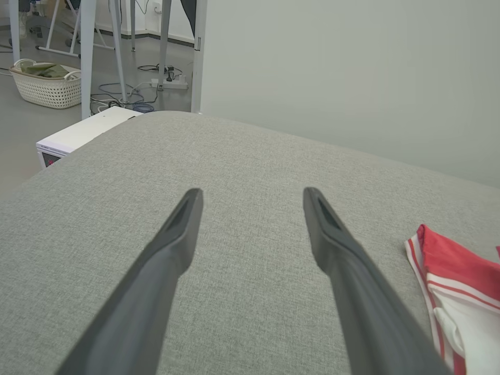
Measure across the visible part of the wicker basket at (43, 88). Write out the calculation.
True span ≈ 21.4 cm
Opposite edges: (41, 105), (48, 62)
Span in the image = sqrt((48 - 41)^2 + (105 - 62)^2) = 44 px
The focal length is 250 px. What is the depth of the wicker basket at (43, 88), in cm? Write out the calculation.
Distance = focal length * true span / span in the image = 250 * 21.4 / 44 = 121.6 cm
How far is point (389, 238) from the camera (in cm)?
28.3
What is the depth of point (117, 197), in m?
0.281
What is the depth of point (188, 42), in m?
2.597
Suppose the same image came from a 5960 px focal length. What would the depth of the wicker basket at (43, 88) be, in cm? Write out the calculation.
Distance = focal length * true span / span in the image = 5960 * 21.4 / 44 = 2898.7 cm
